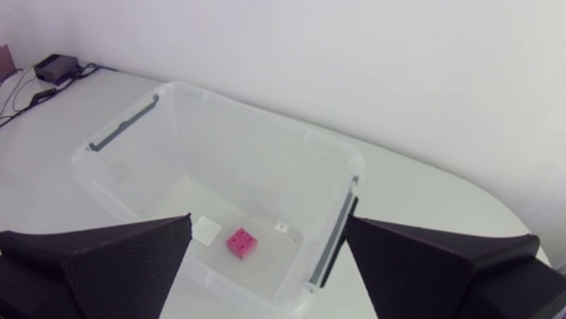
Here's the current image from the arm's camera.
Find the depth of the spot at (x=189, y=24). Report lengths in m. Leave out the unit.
0.516
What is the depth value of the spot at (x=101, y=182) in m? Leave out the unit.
0.266
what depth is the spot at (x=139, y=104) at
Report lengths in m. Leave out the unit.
0.307
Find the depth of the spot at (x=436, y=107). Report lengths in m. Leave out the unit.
0.454
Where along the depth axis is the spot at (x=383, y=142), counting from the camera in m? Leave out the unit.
0.562
